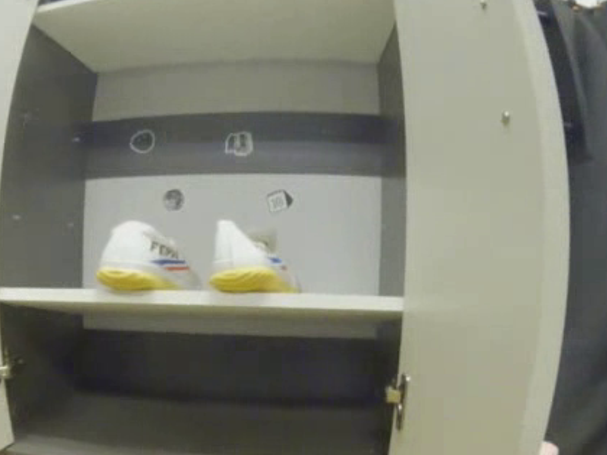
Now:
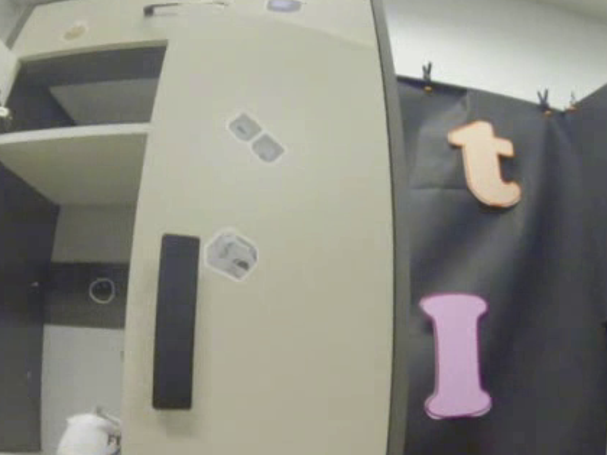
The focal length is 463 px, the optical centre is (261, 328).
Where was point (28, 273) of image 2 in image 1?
[70, 129]
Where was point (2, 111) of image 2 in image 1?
out of view
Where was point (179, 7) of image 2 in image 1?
out of view
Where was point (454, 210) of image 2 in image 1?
hidden
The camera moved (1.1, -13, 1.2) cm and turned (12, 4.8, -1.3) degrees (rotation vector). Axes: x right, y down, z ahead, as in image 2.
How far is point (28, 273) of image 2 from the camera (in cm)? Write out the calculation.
In image 1: (70, 129)
Lens distortion: too large to triangulate
Estimated depth ≈ 67.5 cm
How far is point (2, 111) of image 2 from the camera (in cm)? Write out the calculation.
In image 1: out of view, so can't triangulate
Estimated depth ≈ 50.8 cm
